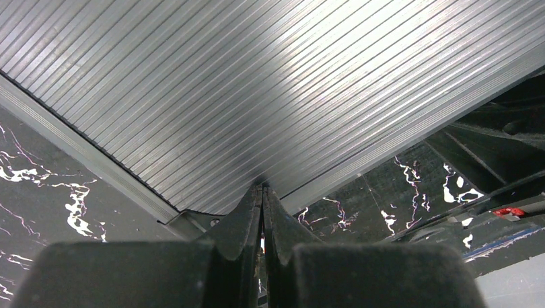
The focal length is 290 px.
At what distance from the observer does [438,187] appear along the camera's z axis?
0.295 meters

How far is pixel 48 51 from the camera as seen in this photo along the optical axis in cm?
10.7

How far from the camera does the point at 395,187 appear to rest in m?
0.289

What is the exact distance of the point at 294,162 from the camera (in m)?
0.140

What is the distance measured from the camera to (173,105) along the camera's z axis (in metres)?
0.121

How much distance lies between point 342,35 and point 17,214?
1.051 feet

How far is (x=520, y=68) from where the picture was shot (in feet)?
0.408

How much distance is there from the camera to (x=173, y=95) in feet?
0.392

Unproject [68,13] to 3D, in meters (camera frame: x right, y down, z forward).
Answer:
(-0.073, -0.051, 0.102)

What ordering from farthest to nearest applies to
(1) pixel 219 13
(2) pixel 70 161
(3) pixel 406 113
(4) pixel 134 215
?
(4) pixel 134 215, (2) pixel 70 161, (3) pixel 406 113, (1) pixel 219 13

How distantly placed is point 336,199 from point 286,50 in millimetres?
204

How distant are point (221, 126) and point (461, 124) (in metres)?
0.139

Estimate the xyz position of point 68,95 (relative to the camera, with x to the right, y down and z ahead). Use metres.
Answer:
(-0.083, -0.024, 0.116)

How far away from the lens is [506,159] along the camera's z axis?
0.552 feet

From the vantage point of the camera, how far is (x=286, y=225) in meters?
0.091

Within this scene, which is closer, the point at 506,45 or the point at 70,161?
the point at 506,45

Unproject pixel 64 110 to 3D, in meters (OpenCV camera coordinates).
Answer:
(-0.087, -0.018, 0.119)

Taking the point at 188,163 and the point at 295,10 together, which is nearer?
the point at 295,10

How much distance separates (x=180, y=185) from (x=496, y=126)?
16.7cm

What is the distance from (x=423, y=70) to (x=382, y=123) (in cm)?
2.7

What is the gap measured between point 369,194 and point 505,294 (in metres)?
0.311

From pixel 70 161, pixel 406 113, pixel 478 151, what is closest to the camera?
pixel 406 113
